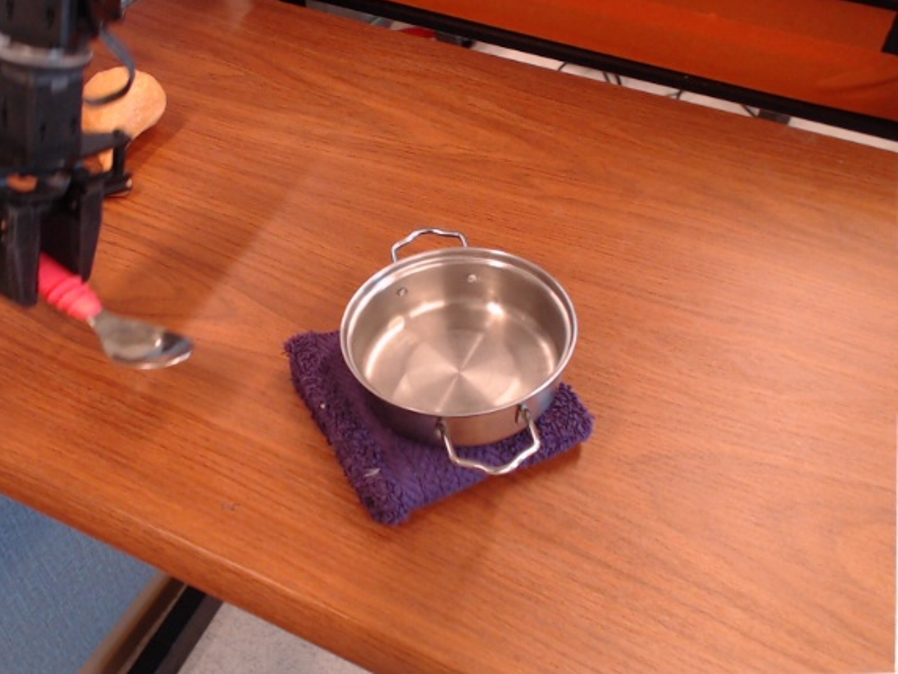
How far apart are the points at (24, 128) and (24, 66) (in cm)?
2.7
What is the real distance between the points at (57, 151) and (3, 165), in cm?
2.4
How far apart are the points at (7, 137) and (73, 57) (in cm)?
4.6
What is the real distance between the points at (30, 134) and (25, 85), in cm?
2.0
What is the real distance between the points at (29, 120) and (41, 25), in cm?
3.8
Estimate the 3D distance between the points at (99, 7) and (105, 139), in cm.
6.9
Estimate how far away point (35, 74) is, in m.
0.376
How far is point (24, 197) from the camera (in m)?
0.404
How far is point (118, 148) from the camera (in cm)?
44.4
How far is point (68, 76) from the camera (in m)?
0.390
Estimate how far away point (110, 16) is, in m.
0.396
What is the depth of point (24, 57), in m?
0.369
